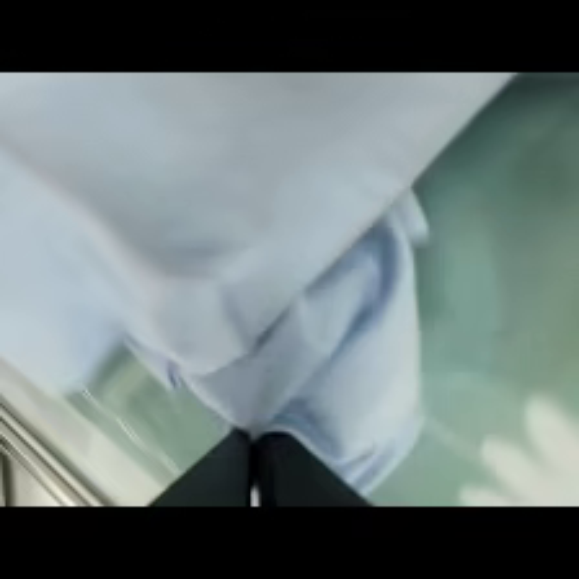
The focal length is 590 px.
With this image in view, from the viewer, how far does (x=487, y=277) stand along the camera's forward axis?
16.9cm

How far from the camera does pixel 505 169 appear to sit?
0.154m

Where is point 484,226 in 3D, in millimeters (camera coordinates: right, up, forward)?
(64, 26, 163)

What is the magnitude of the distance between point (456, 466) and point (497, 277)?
72mm

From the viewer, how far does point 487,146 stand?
0.508 ft

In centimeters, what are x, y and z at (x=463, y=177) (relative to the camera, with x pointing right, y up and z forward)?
(5.8, 4.0, 16.2)

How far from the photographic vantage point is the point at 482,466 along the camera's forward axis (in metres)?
0.196

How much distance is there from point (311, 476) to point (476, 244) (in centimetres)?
8.0

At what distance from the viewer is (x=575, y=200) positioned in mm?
146

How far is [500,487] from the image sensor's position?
0.195m

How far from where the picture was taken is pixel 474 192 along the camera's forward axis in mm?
162

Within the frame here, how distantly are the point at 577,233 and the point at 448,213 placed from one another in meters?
0.034

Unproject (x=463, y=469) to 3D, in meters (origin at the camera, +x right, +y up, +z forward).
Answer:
(0.073, -0.050, 0.202)

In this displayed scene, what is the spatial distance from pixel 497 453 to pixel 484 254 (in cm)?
6.7

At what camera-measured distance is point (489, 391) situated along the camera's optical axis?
7.19 inches

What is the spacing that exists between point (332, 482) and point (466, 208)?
0.084 meters

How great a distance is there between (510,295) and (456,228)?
0.079 feet

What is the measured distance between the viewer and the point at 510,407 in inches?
7.09
